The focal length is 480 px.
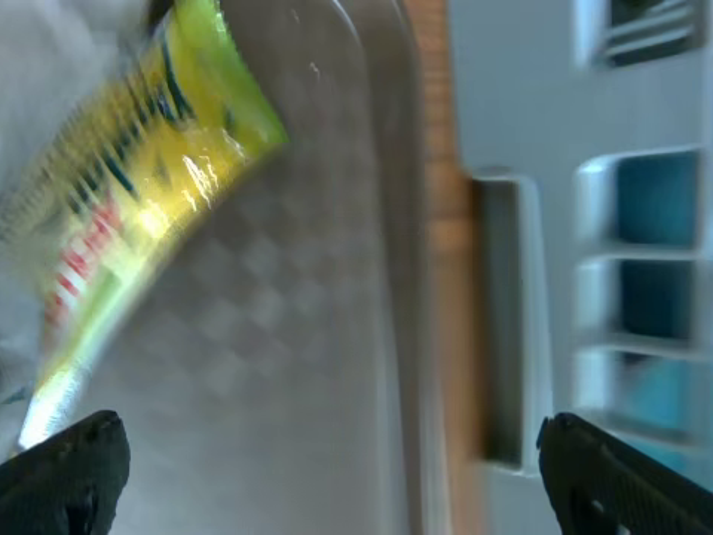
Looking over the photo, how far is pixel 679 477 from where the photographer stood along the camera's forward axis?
6.9 cm

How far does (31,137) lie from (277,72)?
7.5cm

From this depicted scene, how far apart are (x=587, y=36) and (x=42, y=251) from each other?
8.18 inches

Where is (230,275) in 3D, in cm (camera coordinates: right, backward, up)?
(-3.9, -14.9, -0.3)

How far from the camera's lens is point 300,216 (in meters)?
0.166

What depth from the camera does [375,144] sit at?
0.190 meters

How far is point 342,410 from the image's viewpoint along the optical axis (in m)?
0.187

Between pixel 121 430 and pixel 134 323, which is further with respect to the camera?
pixel 134 323

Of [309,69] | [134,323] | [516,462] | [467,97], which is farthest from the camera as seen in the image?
[516,462]

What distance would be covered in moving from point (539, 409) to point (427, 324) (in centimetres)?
7.2

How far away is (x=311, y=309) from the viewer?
0.172 m

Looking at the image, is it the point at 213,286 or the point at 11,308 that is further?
the point at 213,286

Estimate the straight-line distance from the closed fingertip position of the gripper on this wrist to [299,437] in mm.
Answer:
84

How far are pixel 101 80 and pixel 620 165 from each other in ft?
0.623

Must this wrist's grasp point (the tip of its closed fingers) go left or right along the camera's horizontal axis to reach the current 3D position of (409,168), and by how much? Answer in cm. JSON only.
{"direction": "right", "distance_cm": 2.8}

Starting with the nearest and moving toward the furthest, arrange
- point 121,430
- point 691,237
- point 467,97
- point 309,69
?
point 121,430
point 309,69
point 691,237
point 467,97

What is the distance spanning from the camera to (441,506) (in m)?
0.247

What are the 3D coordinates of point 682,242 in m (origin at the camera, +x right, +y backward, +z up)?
(0.124, -0.188, 0.009)

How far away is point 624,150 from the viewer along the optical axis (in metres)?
0.196

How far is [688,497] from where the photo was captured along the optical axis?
2.48 inches

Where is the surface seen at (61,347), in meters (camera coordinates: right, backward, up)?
(-0.071, -0.112, -0.019)

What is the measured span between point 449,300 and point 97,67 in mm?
177

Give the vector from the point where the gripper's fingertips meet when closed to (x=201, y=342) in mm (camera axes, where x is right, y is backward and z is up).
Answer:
(-41, -48, 11)

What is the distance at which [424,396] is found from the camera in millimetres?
226

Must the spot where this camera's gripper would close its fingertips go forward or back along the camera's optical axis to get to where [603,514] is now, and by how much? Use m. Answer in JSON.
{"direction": "back", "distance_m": 0.017}

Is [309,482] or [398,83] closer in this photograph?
[309,482]

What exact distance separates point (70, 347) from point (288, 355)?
7.2cm
